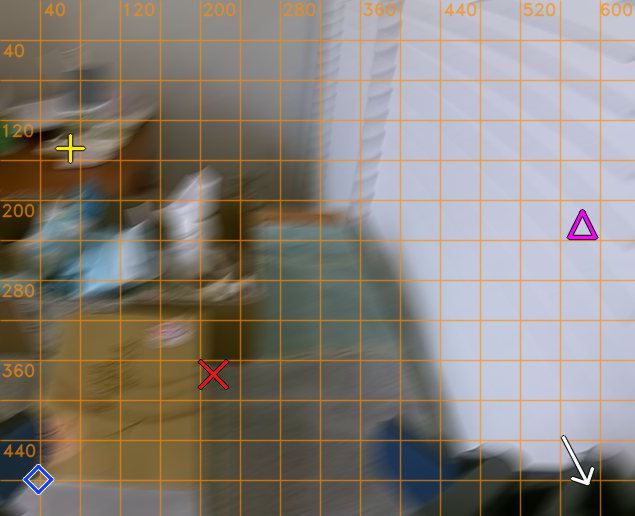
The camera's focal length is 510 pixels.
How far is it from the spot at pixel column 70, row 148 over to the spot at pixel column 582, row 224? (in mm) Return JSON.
{"value_mm": 752}
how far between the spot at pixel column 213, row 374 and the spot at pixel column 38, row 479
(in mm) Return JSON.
{"value_mm": 166}
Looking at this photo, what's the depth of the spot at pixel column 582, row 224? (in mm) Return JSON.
{"value_mm": 236}
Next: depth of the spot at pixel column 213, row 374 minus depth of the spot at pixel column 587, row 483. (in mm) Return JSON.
{"value_mm": 283}
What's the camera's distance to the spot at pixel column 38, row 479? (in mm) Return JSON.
{"value_mm": 205}
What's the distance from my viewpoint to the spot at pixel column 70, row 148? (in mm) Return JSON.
{"value_mm": 749}
